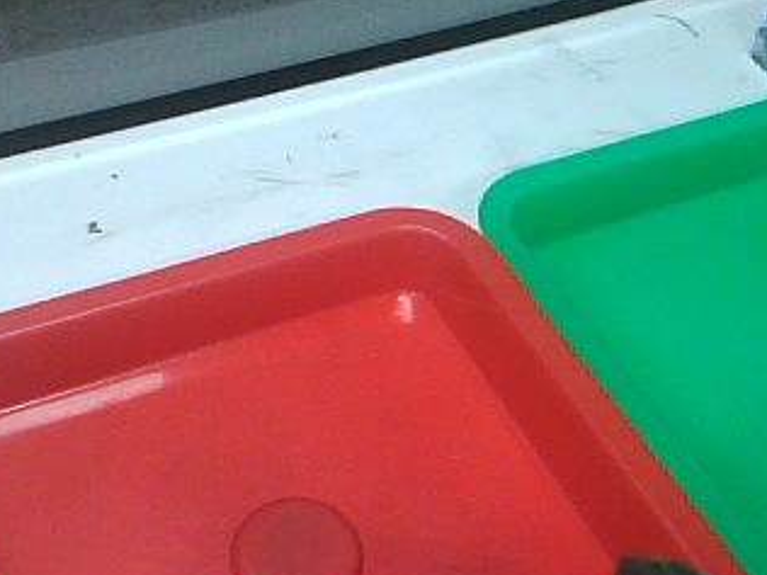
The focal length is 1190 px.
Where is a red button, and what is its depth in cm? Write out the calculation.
Position in the image: (297, 551)
Edge pixels: (231, 559), (360, 559)
Span in the image = 360 − 231 = 129 px
True span ≈ 3.7 cm
Depth = focal length × true span ÷ span in the image = 1190 × 3.7 ÷ 129 = 34.1 cm
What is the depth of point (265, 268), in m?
0.482
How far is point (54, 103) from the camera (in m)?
0.561
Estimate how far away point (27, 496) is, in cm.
43.7
